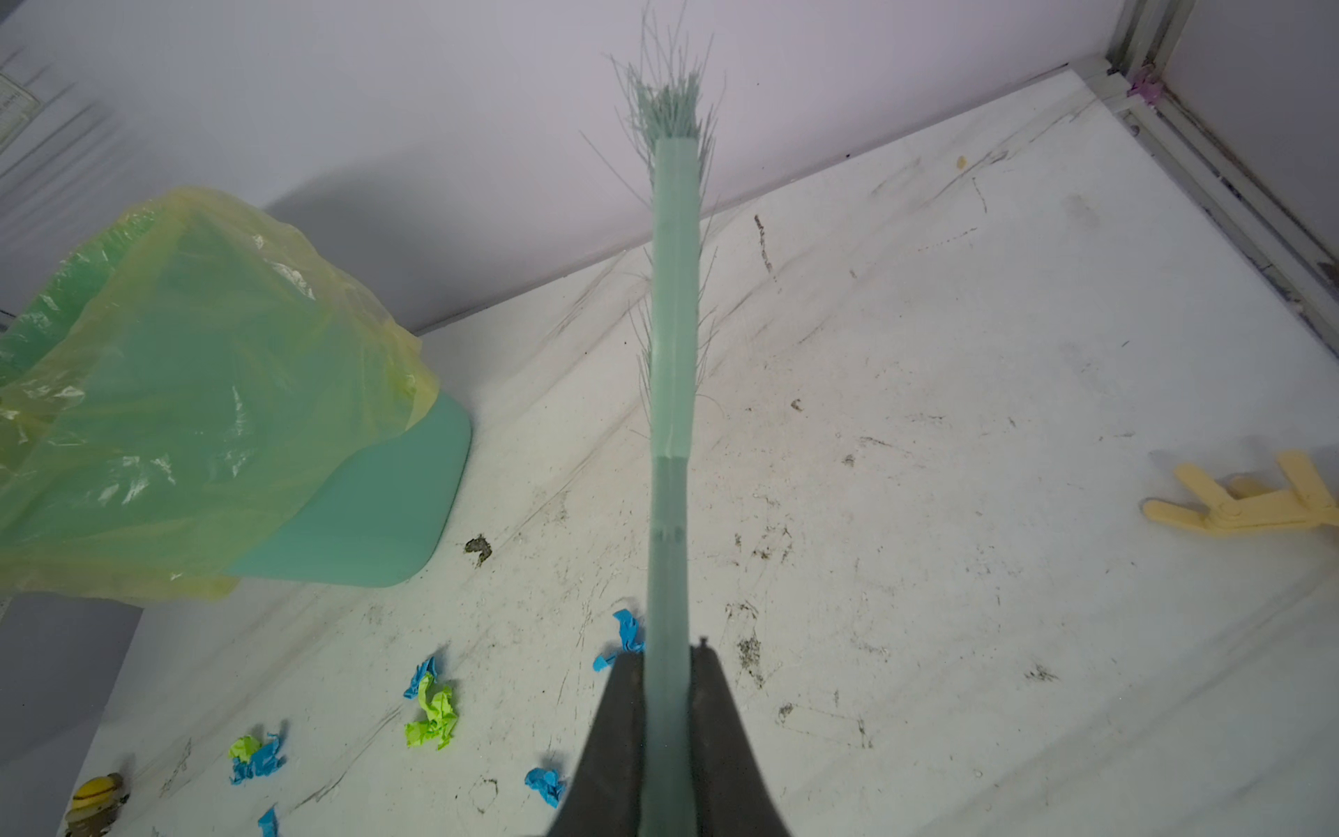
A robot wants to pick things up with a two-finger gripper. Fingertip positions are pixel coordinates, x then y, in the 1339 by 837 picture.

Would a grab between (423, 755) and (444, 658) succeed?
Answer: No

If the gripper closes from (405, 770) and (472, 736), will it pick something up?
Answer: No

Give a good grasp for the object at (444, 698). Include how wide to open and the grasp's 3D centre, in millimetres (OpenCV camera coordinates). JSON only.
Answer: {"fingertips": [[404, 719], [465, 688]], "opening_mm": 60, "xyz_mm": [-180, 223, 375]}

